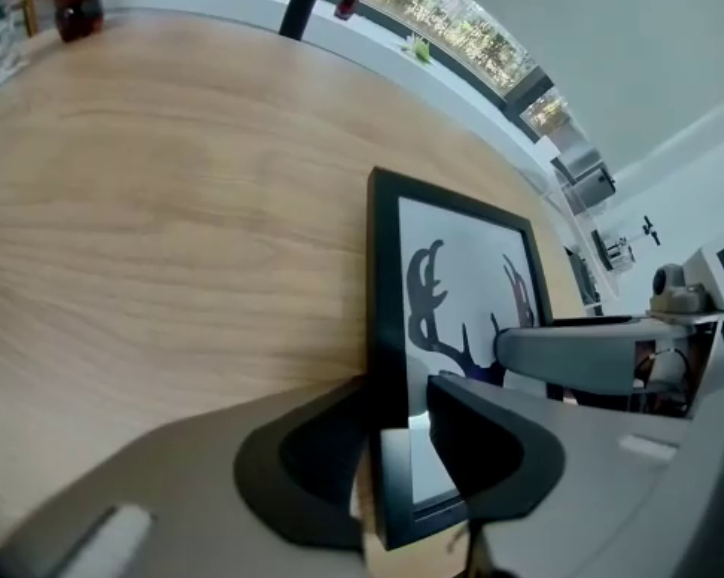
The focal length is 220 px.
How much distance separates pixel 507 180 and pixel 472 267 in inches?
10.32

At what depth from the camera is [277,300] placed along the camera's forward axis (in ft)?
0.34

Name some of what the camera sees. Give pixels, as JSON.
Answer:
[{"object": "round wooden table", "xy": [148, 189]}]

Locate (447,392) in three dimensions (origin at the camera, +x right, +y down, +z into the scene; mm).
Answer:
(32, 41, 79)

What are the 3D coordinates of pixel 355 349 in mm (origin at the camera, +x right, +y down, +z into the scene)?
(-4, 31, 113)

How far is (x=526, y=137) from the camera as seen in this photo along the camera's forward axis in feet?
2.84

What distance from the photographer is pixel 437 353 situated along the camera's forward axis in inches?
4.40

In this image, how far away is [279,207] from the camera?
0.12 metres

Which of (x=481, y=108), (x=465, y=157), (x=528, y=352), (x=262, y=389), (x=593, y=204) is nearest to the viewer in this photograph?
(x=262, y=389)

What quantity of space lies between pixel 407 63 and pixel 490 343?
83.7cm

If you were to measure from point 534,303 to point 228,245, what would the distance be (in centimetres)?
19.2

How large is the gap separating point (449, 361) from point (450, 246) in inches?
2.60

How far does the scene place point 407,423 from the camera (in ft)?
0.33

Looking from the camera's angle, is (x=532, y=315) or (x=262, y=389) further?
(x=532, y=315)

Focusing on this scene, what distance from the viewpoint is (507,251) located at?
13.4 centimetres

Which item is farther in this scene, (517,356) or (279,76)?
(279,76)

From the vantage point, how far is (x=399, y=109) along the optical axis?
20.9 cm

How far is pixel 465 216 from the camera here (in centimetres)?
13.1
